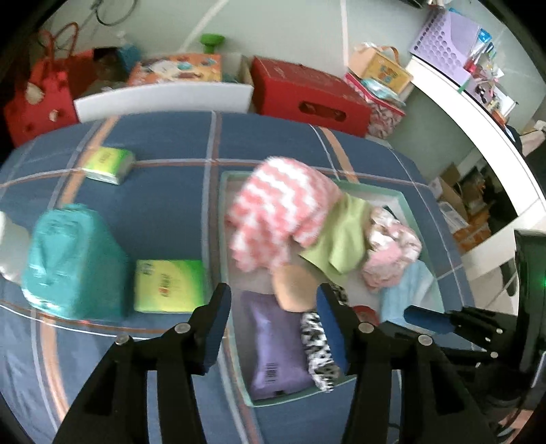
> The red box seen at (307, 96) is how far from the camera (mm)? Roughly is fine. Write numbers in words.
four hundred thirty-four millimetres
> How far does the camera sit from the spot seen at (164, 99) (mm)? Roughly is fine. Write numbers in words.
three hundred fifteen millimetres
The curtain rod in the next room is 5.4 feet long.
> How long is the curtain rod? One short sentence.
The curtain rod is 5.4 feet long.
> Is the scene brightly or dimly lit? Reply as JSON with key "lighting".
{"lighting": "bright"}
> Tell me how far into the scene pixel (165, 176) sits, measured from the camera. Measure in mm. Roughly is fine. Write numbers in words.
two hundred thirty-six millimetres
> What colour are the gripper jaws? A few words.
Mostly black
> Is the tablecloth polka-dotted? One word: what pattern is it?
Striped
